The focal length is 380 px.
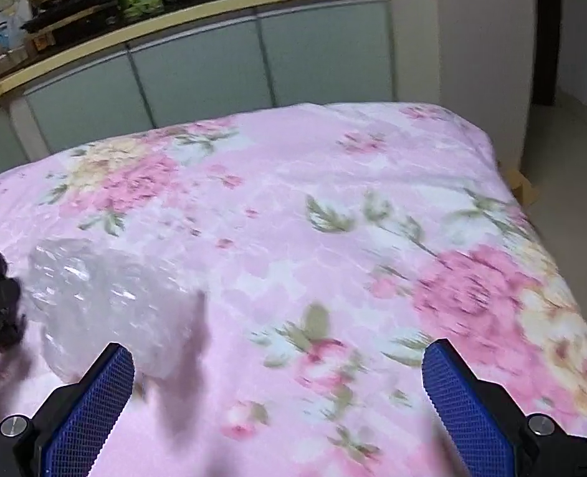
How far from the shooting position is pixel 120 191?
0.325 metres

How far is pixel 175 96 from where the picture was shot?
3.290ft

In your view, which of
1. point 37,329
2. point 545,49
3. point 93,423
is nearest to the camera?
point 93,423

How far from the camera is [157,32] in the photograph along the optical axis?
2.900ft

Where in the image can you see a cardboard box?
[521, 191]

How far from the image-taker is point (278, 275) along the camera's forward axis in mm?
226

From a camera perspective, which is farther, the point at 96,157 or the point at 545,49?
the point at 545,49

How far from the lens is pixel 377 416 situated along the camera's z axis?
0.500 ft

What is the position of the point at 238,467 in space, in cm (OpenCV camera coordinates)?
(-2.3, 10.0, 14.5)

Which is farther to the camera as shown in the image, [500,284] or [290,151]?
[290,151]

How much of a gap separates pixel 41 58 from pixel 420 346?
1.293m

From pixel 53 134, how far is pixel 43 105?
0.103 meters

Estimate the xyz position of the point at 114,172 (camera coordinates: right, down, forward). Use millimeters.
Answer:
(-177, -66, 349)

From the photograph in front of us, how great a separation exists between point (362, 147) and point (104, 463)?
0.981 ft

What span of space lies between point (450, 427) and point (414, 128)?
0.305 meters

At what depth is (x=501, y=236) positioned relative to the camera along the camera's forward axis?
0.718ft

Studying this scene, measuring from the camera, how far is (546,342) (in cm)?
15.8

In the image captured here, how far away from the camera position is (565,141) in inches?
59.69
